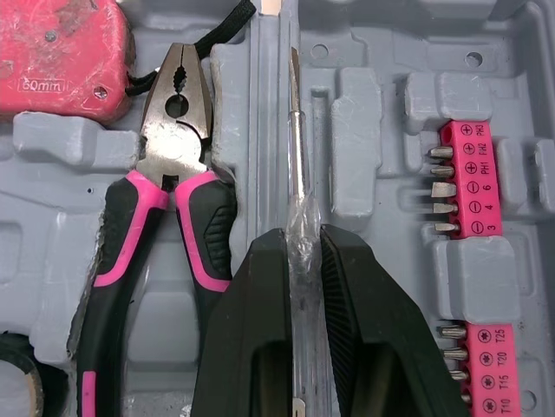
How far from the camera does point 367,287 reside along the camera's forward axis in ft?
0.23

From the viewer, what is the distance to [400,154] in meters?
0.14

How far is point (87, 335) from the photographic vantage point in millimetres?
113

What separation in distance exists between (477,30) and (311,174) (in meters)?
0.10

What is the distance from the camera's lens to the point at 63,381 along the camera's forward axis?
119 mm

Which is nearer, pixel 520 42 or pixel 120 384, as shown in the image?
pixel 120 384

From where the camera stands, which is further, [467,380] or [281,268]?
[467,380]

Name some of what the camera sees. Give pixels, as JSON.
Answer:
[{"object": "clear screwdriver", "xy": [295, 131]}]

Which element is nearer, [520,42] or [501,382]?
[501,382]

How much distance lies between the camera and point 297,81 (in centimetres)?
12.8

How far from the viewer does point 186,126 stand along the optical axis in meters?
0.13

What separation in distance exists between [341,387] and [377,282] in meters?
0.02

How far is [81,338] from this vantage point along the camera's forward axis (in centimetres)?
11.3

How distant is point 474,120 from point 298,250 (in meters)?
0.09

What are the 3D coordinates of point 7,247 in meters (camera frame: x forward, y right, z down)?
(0.120, -0.096, 0.014)

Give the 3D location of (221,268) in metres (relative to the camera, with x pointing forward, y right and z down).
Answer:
(0.118, -0.020, 0.021)

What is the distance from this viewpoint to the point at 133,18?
0.14m

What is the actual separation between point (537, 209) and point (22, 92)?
0.20m
